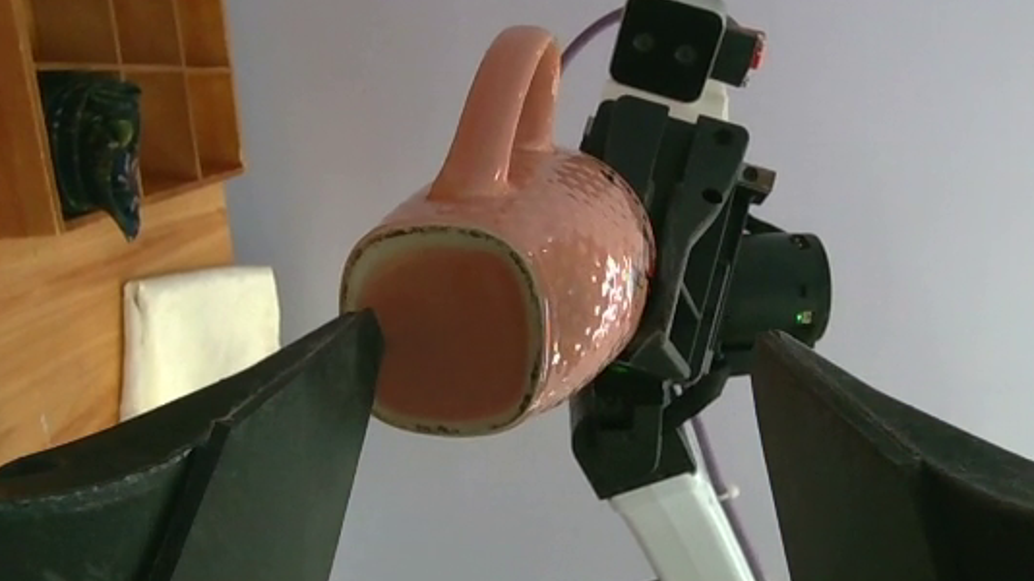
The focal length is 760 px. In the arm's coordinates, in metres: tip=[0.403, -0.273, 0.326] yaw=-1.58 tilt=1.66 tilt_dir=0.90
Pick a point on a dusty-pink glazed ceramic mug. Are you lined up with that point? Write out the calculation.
Dusty-pink glazed ceramic mug: at (581, 252)
Spot straight below the gripper: (560, 335)
Offset right in the image: about -0.016 m, ignoring height (the point only appears right of the landing spot because of the viewpoint)
Offset up in the image: about 0.006 m
Image right, in the arm's axes = (cos(yaw), sin(yaw)) = (cos(-1.58), sin(-1.58)) = (-0.009, -1.000)
Image up, in the arm's axes = (-sin(yaw), cos(yaw)) = (1.000, -0.009)
Move = offset right * image right + offset up * image up = -0.016 * (-0.009, -1.000) + 0.006 * (1.000, -0.009) = (0.006, 0.016) m
New position = tip + move = (0.403, -0.273) + (0.006, 0.016) = (0.409, -0.257) m
Length of the move = sqrt(0.006^2 + 0.016^2) = 0.017 m
Lined up (within 0.02 m)? 0.017 < 0.02, so yes
